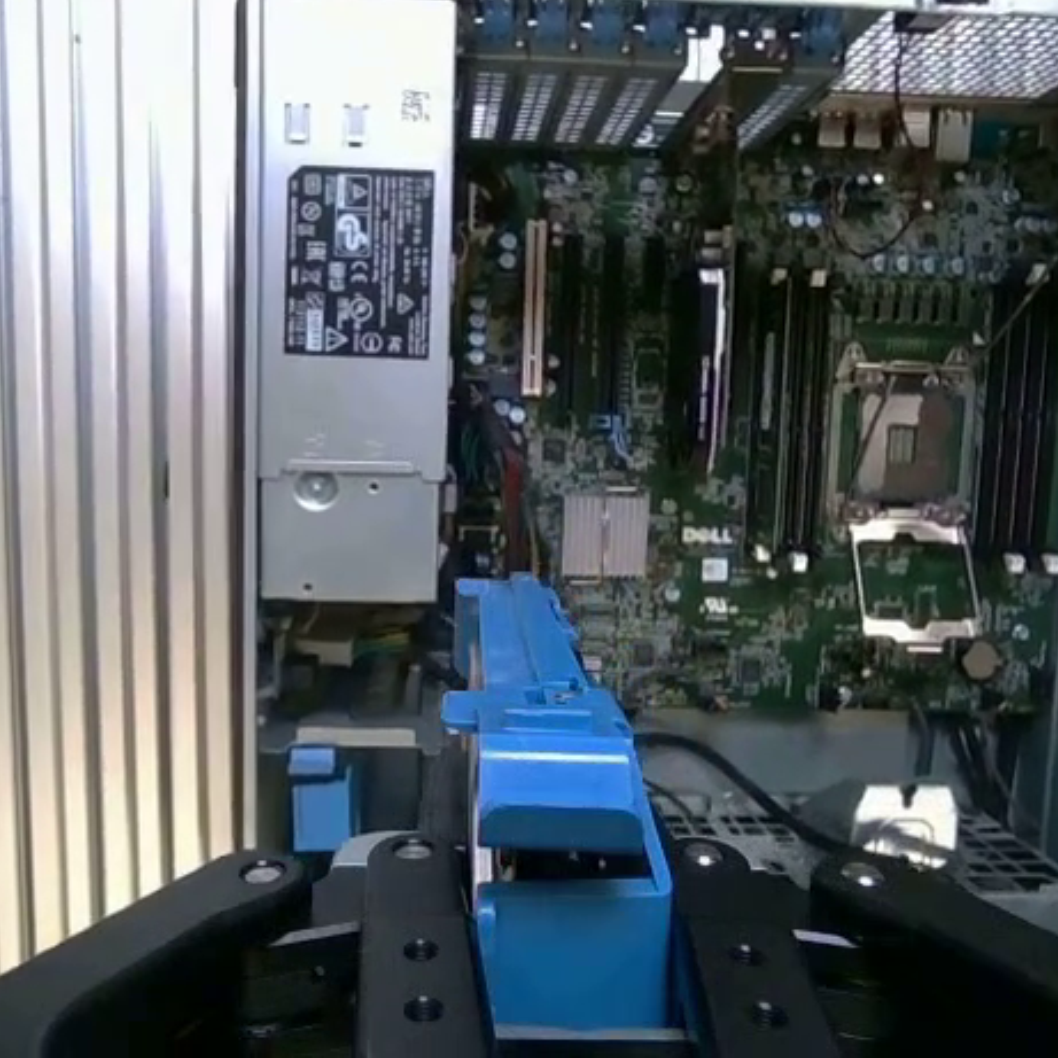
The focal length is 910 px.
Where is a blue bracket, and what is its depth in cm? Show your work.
Position in the image: (574, 953)
Endpoints: (477, 817), (645, 791)
Apparent size = sqrt((645 - 477)**2 + (817 - 791)**2) = 170 px
Physical size ~ 2.1 cm
Depth = focal length * physical size / apparent size = 910 * 2.1 / 170 = 11.2 cm
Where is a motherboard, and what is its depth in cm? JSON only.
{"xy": [767, 379], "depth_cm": 46.4}
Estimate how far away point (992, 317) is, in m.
0.47
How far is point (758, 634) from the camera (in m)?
0.49
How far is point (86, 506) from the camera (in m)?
0.50
